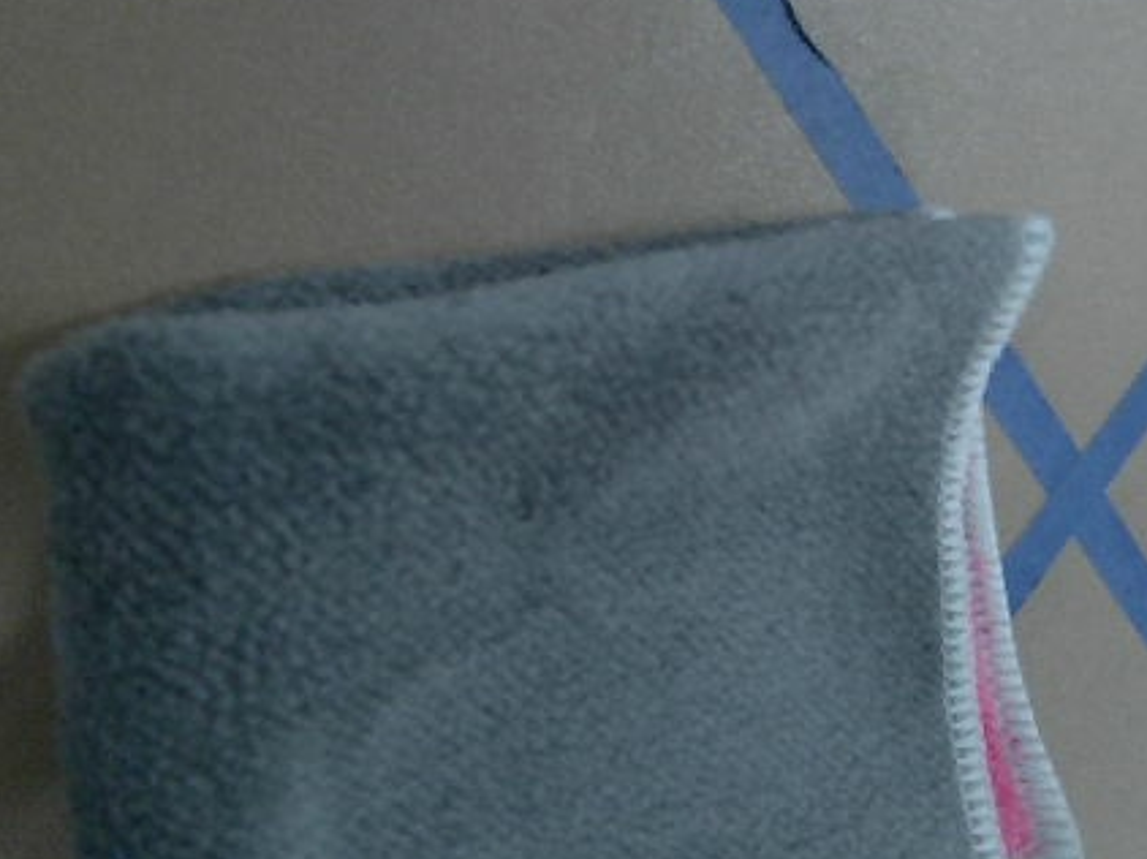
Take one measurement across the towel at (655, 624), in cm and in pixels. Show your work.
Real span ~ 12.8 cm
Opposite edges: (58, 660), (1005, 604)
Apparent span = sqrt((1005 - 58)**2 + (660 - 604)**2) = 949 px
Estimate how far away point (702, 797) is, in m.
0.168
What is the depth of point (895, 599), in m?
0.181
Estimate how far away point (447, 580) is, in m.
0.144
